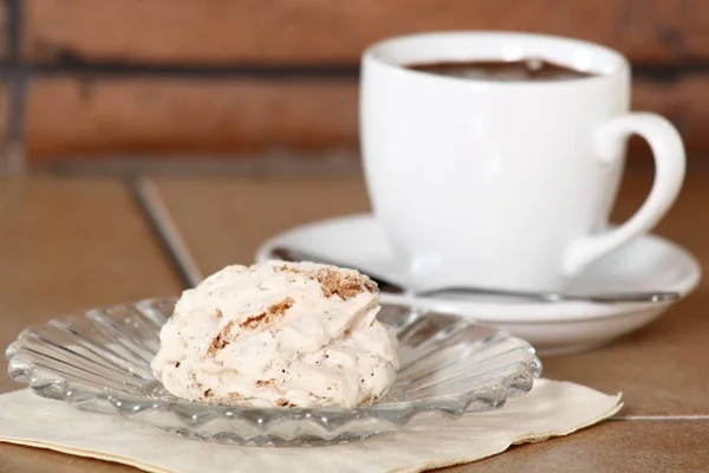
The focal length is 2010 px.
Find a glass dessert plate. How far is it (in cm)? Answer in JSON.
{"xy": [134, 393], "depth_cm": 54.9}
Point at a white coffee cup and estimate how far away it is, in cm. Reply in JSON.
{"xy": [505, 160], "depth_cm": 64.4}
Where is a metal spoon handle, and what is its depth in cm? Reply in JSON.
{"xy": [480, 292], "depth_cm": 65.0}
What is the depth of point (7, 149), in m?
0.867
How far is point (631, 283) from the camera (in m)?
0.684
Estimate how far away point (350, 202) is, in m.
0.823
